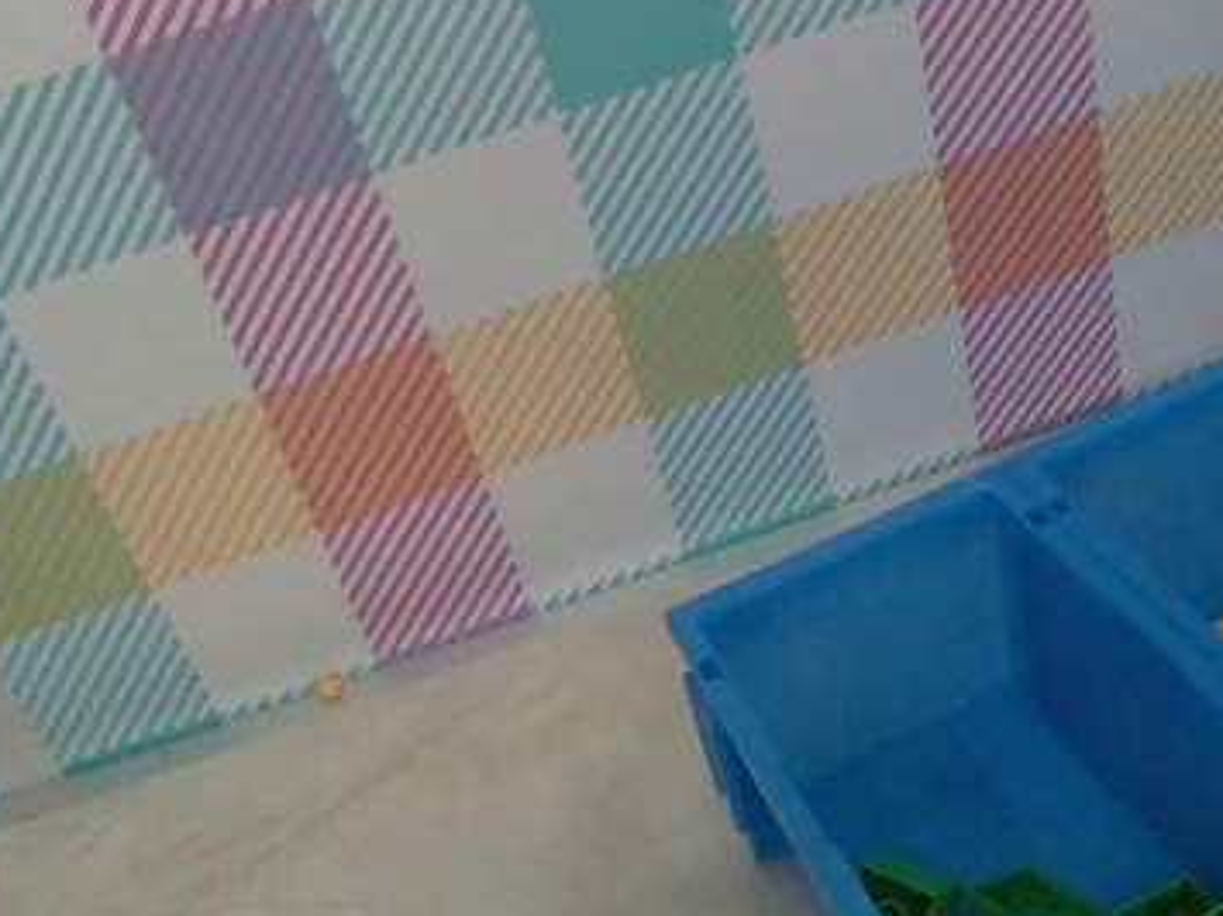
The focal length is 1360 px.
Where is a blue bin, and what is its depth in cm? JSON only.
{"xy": [942, 690], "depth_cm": 57.9}
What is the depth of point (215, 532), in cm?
66.2
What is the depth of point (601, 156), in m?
0.623
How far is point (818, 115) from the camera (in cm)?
64.0
